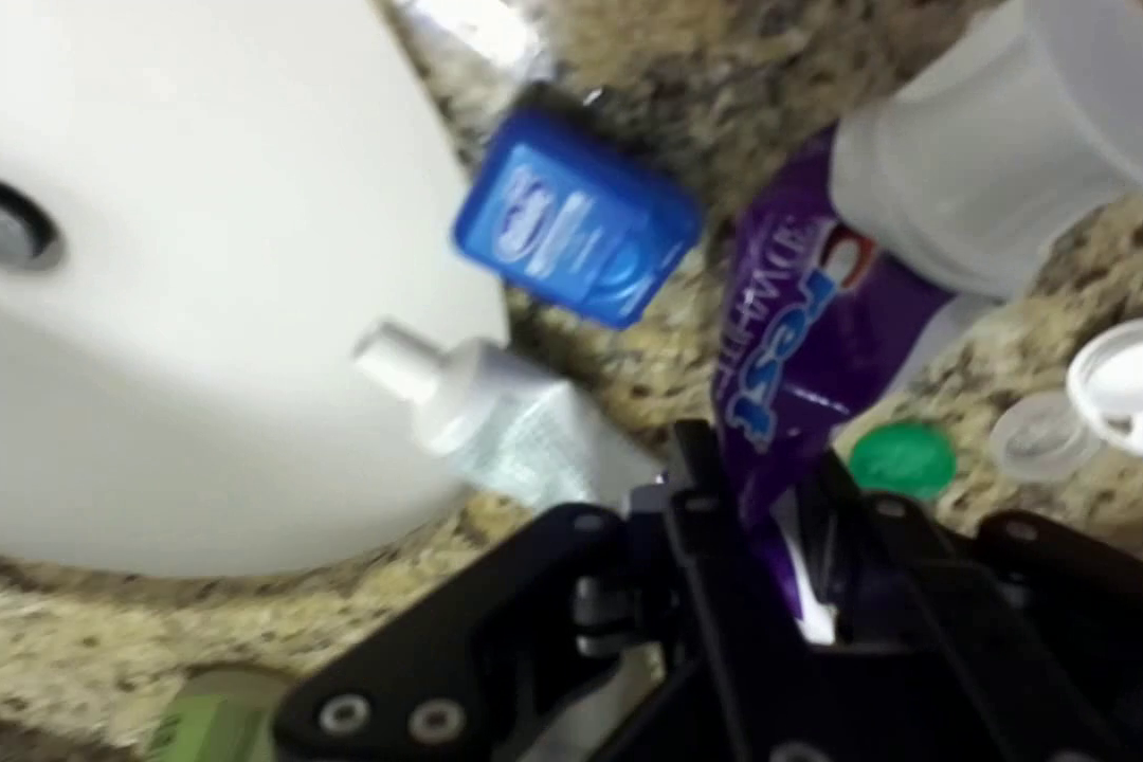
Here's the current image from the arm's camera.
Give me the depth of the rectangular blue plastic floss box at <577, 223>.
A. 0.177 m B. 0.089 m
A

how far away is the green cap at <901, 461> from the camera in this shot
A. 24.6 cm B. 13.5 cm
A

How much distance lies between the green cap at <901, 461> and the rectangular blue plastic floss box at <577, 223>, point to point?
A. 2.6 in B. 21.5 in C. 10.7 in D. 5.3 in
D

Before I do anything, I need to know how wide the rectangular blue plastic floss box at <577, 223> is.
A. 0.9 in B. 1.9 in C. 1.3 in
B

